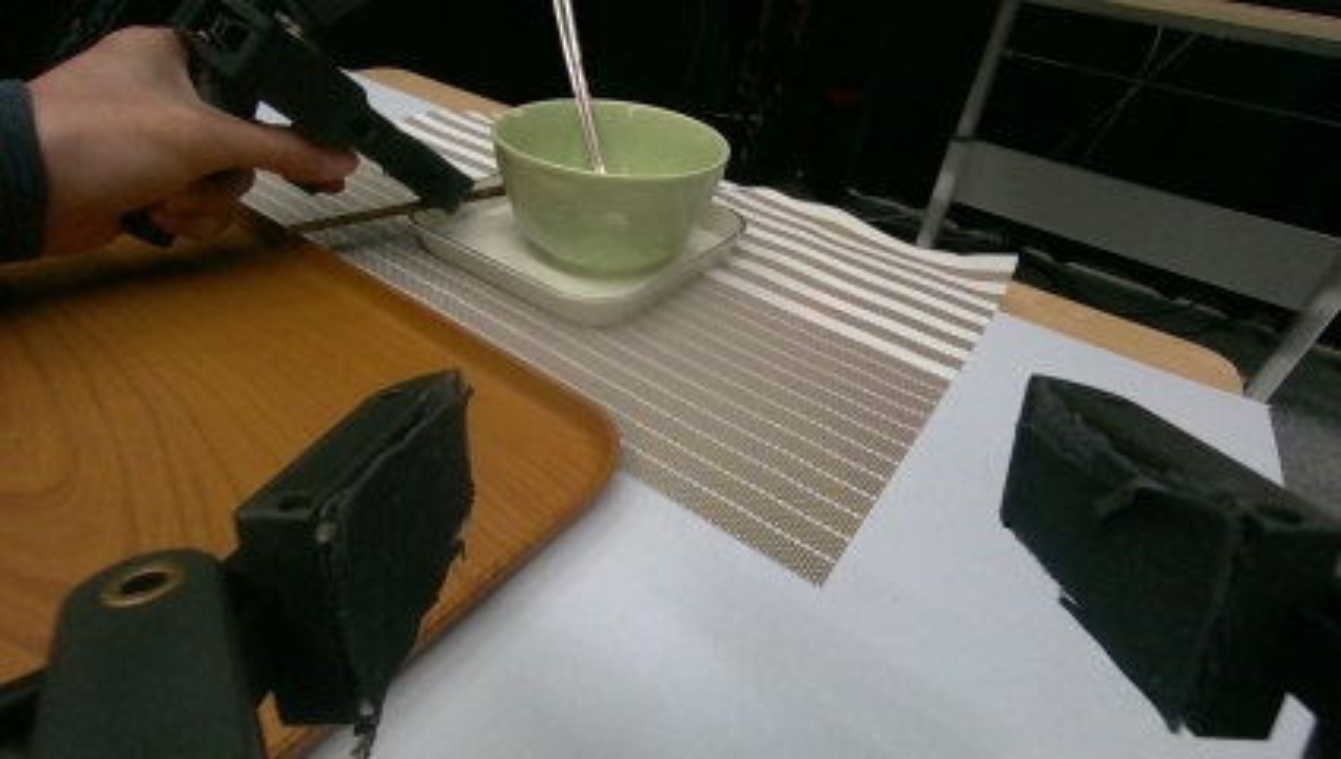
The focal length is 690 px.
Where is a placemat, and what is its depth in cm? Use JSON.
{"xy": [770, 384], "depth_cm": 30.8}
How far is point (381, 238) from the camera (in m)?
0.377
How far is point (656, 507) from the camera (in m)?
0.241
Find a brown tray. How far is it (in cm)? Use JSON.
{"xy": [194, 355], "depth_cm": 27.4}
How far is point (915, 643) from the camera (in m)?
0.209
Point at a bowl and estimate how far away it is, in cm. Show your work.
Location: (608, 219)
Edges: (504, 186), (716, 186)
Apparent span = 716 − 504 = 212 px
Physical span ≈ 10.3 cm
Depth = focal length × physical span / apparent span = 690 × 10.3 / 212 = 33.5 cm
